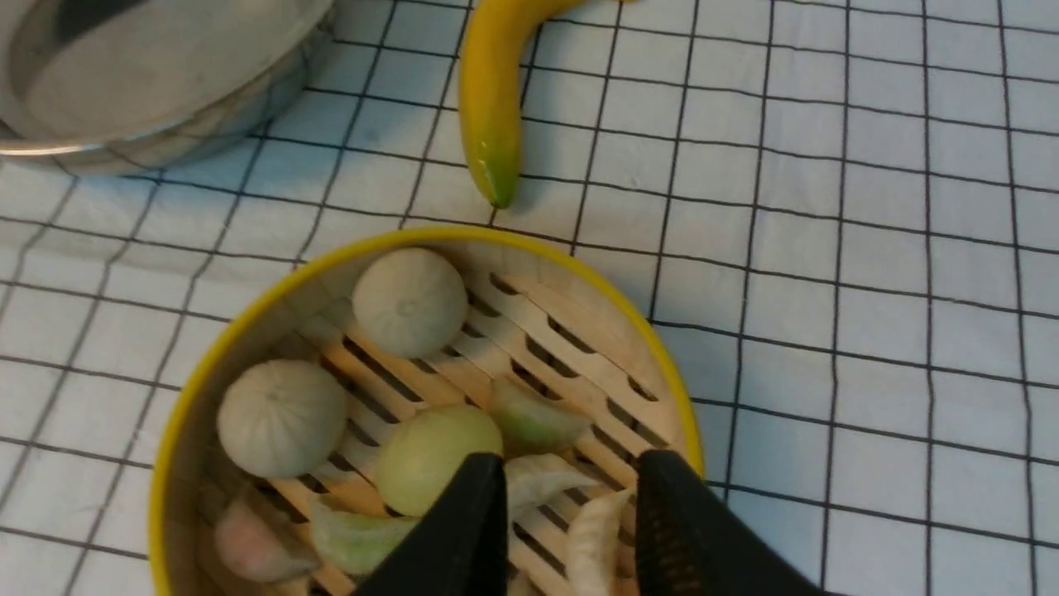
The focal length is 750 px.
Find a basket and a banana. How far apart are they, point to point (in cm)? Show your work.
Basket: pixel (557, 334), depth ~ 36.0 cm
Banana: pixel (494, 135), depth ~ 40.2 cm
Offset in the image plane ~ 11.0 cm
Depth offset = 40.2 - 36.0 = 4.2 cm
Total distance = sqrt(offset in the image plane**2 + depth offset**2) = sqrt(11.0**2 + 4.2**2) = 11.8 cm
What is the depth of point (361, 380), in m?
0.352
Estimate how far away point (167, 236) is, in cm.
41.2
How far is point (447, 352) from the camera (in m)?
0.360
